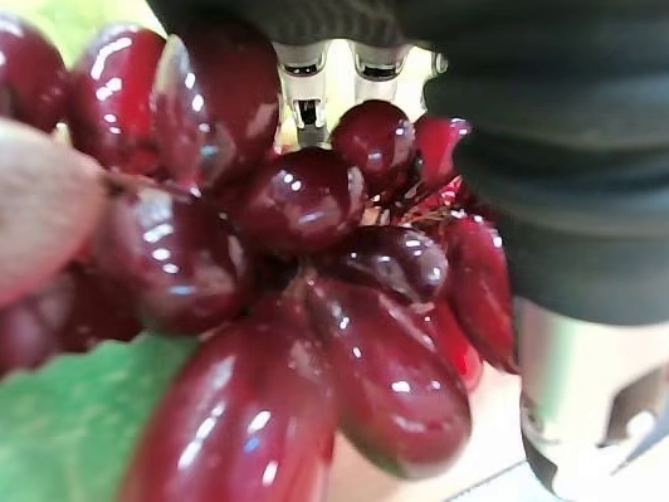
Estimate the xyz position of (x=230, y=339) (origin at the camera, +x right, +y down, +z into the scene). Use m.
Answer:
(-0.022, 0.019, 0.085)

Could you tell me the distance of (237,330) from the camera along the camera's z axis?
0.285 ft

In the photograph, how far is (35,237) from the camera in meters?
0.083

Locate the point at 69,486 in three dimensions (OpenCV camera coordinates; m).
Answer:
(-0.053, 0.047, 0.080)

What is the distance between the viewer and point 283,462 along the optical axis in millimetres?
71

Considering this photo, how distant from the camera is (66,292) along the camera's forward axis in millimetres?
95

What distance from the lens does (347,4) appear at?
0.079 metres

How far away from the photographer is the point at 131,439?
86 mm

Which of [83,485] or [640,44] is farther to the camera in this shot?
[83,485]

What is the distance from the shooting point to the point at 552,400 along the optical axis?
75mm

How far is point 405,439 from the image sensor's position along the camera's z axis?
0.085 meters

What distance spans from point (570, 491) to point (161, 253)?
109 mm

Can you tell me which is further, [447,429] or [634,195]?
[447,429]

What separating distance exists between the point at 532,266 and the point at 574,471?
0.053 m

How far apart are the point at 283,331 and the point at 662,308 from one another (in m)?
0.071

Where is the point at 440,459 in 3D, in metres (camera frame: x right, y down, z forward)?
(0.025, 0.049, 0.088)

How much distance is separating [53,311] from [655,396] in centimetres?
13.0

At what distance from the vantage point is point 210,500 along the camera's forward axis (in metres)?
0.066

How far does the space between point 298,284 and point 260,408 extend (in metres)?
0.031

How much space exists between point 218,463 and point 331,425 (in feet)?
0.079

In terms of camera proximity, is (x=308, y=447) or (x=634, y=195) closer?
(x=634, y=195)

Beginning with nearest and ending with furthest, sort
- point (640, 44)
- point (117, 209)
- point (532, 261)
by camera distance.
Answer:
1. point (640, 44)
2. point (532, 261)
3. point (117, 209)

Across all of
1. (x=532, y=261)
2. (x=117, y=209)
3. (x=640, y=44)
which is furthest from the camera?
(x=117, y=209)
